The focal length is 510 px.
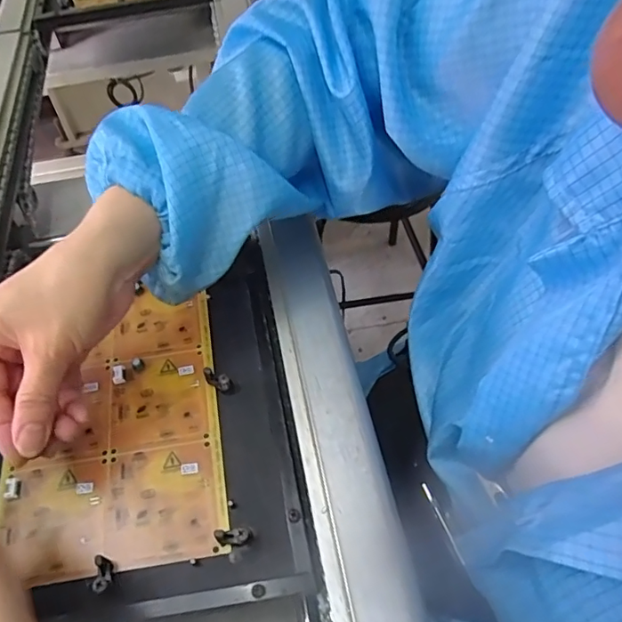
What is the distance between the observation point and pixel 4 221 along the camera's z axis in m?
0.48

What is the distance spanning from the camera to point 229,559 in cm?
28.3

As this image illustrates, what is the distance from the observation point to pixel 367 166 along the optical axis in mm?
345

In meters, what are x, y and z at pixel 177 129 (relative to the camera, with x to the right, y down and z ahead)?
(-0.076, -0.100, 0.288)

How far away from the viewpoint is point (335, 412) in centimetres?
32.9

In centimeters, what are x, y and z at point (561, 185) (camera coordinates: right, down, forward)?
(10.7, -5.4, 24.1)

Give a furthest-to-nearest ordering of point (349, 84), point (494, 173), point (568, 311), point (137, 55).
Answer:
point (137, 55)
point (349, 84)
point (494, 173)
point (568, 311)

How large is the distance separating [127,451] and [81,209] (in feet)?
1.34

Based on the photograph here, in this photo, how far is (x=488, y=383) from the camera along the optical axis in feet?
0.93

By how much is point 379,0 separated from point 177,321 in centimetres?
23.9

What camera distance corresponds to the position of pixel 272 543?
0.949 ft

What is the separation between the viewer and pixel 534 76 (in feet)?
0.81

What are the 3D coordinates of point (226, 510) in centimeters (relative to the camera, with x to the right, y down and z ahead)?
(-5.2, 12.0, 29.6)

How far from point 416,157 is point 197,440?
222 millimetres

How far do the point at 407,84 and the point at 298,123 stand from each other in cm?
6.9

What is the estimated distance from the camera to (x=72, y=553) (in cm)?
28.3

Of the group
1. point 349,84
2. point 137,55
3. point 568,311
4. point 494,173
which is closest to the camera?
point 568,311

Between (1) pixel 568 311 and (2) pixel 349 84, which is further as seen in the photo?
(2) pixel 349 84

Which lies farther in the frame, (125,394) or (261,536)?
(125,394)

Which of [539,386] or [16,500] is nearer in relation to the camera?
[539,386]

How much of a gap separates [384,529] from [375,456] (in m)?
0.04

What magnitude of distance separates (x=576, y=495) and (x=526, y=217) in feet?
0.50

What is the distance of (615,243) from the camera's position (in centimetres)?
23.1
